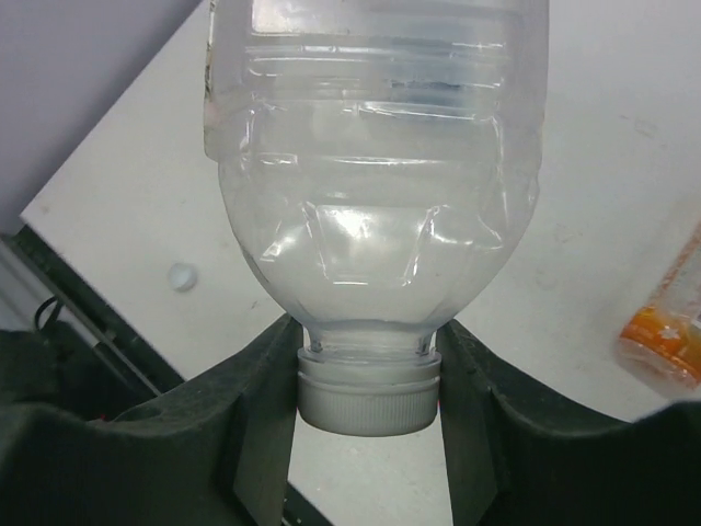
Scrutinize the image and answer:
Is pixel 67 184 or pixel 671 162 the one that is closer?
pixel 671 162

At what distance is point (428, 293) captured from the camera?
10.5 cm

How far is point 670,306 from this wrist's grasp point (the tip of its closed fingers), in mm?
329

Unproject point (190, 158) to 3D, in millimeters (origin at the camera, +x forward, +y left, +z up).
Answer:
(607, 200, 131)

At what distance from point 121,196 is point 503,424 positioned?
642 millimetres

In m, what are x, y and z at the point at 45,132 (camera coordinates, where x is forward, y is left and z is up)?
(0.634, 0.395, 0.170)

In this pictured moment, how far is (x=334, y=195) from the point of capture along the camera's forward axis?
104 millimetres

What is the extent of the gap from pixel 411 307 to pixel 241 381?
0.04 meters

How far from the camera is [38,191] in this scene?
0.67 meters

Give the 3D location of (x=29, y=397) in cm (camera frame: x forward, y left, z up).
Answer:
(41.9, 27.4, -11.5)

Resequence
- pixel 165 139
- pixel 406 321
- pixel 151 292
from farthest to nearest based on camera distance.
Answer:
pixel 165 139
pixel 151 292
pixel 406 321

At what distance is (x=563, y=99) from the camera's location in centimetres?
49.5

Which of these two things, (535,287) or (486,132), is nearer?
(486,132)

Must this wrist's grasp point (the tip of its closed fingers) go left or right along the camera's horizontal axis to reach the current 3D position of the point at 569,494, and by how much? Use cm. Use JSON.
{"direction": "right", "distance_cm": 1.9}

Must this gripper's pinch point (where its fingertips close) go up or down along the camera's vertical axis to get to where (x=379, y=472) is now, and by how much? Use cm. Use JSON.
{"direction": "down", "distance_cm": 17.7}

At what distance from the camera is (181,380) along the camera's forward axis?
52.2 cm

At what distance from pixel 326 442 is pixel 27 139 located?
0.54 metres

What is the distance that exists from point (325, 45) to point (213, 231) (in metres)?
0.49

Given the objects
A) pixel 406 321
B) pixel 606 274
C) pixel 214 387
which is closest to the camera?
pixel 214 387

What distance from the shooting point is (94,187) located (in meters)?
0.64

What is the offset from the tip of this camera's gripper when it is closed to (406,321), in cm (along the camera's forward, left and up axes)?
(-4.1, -0.7, 0.5)

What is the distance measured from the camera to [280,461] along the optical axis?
0.372 ft

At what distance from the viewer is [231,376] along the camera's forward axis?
0.09 metres

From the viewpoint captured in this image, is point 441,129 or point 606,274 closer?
point 441,129

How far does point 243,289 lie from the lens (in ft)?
1.75

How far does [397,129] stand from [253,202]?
0.04m

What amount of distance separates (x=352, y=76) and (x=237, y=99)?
2.6 centimetres
